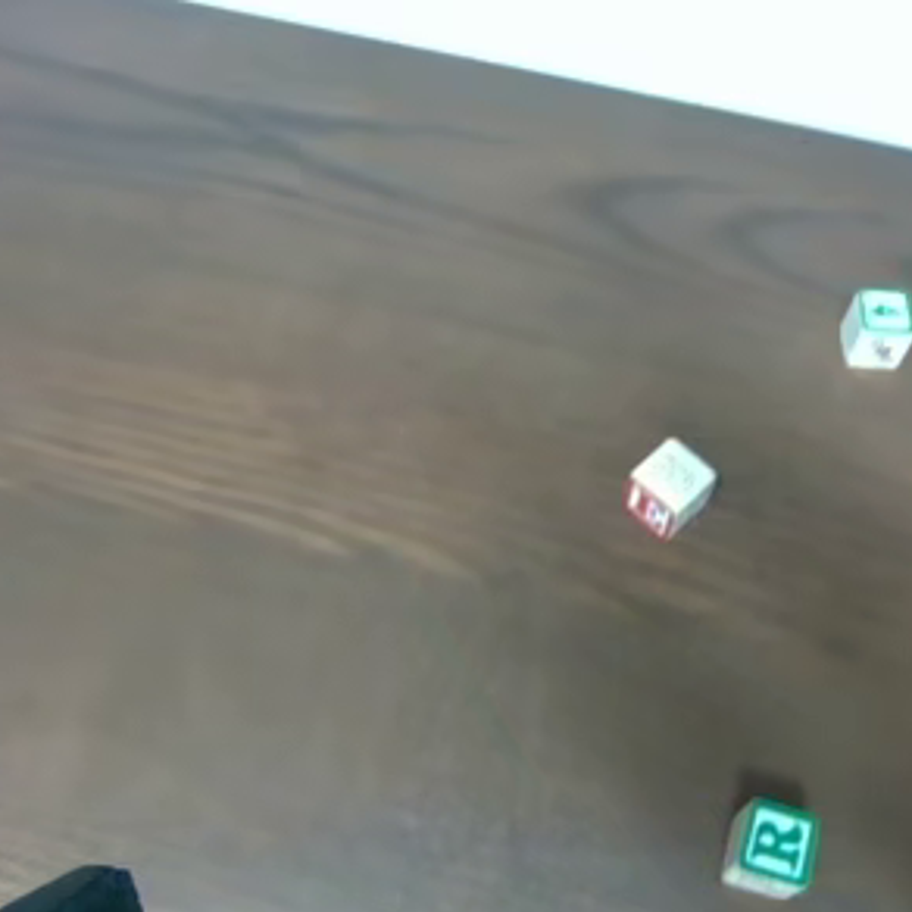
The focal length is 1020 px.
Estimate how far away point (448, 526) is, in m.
0.487
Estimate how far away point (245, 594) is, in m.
0.462
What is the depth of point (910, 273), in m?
0.585
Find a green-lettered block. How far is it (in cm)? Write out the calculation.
Position in the image: (773, 832)
Opposite edges: (728, 838), (816, 860)
Apparent size = sqrt((816 - 728)^2 + (860 - 838)^2) = 91 px
Real size ≈ 3.6 cm
Distance = focal length * real size / apparent size = 1020 * 3.6 / 91 = 40.4 cm
